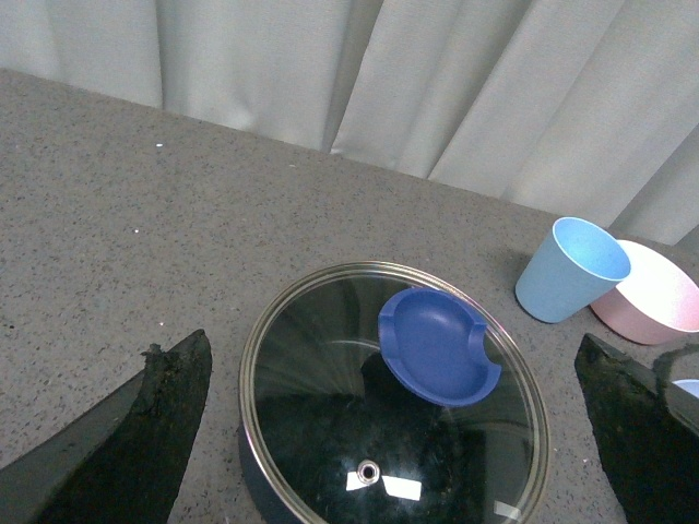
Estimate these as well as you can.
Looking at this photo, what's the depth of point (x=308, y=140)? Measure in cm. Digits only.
50.5
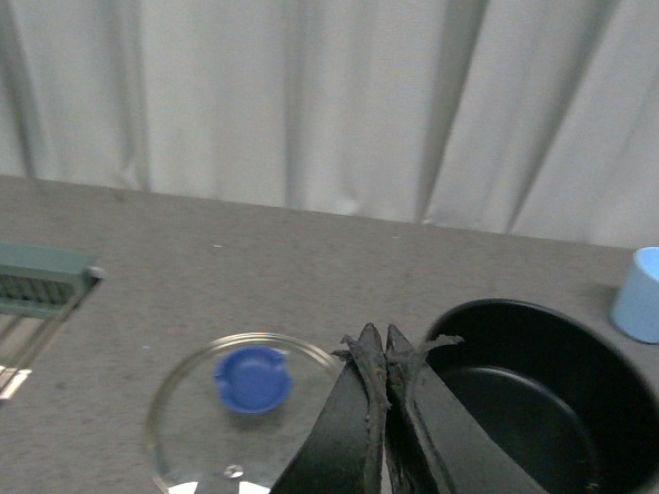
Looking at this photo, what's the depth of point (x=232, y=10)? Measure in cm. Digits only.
50.4
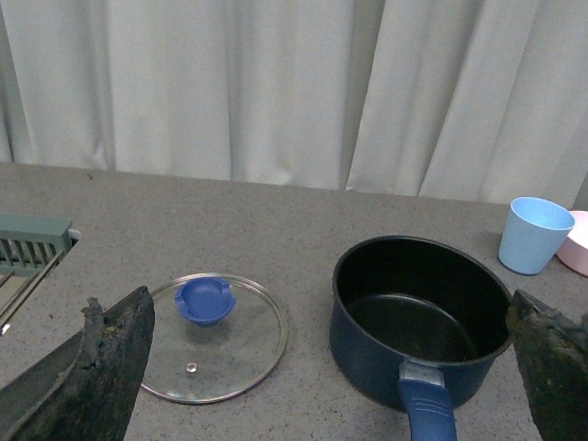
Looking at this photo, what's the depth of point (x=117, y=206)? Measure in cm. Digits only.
64.2
